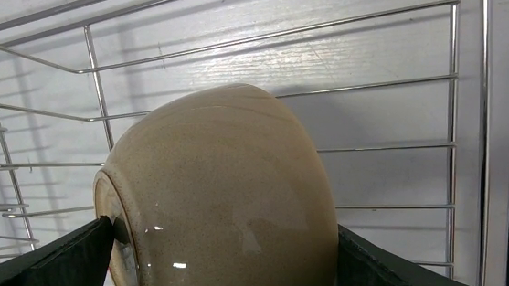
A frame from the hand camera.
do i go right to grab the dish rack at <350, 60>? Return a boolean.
True
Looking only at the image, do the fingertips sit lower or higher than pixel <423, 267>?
Higher
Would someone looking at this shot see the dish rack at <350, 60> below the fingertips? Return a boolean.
False
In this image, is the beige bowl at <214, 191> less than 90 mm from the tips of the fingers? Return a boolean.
True
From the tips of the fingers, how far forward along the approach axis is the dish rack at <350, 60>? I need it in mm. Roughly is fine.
91 mm
